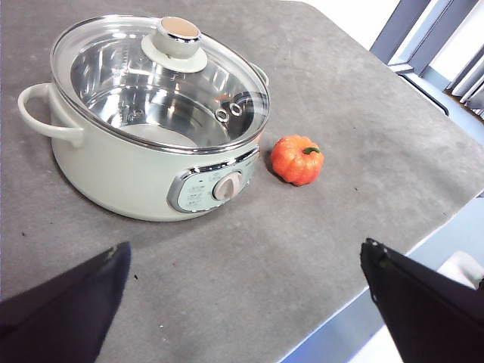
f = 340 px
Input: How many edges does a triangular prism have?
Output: A triangular prism has 9 edges.
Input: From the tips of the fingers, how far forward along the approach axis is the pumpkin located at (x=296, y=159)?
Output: roughly 0.379 m
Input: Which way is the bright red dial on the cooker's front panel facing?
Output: The dial on the front panel isn't bright red, it's a pale beige-pink.
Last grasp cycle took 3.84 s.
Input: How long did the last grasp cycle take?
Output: The last grasp cycle took 3.84 s.
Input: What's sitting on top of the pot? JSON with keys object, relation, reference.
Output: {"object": "glass lid", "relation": "on", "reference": "pot"}
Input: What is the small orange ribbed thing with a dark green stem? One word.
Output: Pumpkin
